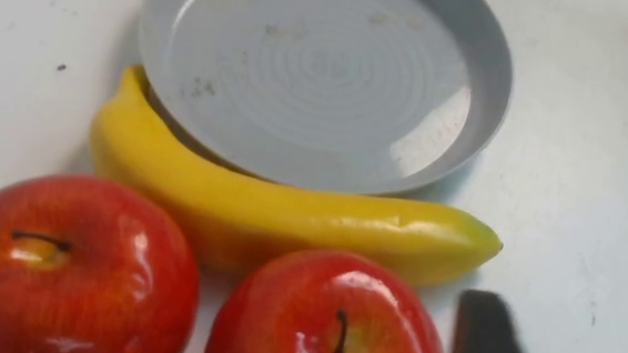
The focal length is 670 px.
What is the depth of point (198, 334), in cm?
26.4
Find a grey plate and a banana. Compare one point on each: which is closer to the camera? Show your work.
Grey plate: at (323, 57), depth ≈ 34.5 cm
Banana: at (279, 214), depth ≈ 25.6 cm
Depths: 25.6 < 34.5
Closer: banana
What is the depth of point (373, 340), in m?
0.20
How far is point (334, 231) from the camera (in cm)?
25.8
